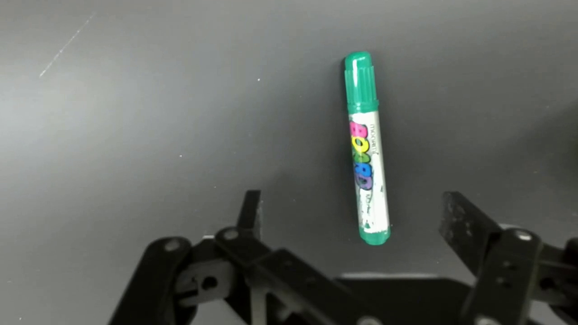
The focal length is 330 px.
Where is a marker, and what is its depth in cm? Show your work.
Position in the image: (372, 213)
Endpoints: (357, 52), (376, 244)
Apparent span = sqrt((376 - 357)**2 + (244 - 52)**2) = 193 px
Real span ~ 11.8 cm
Distance = focal length * real span / apparent span = 330 * 11.8 / 193 = 20.2 cm
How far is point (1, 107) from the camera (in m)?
0.21
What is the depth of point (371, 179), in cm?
19.9
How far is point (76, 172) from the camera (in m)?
0.22
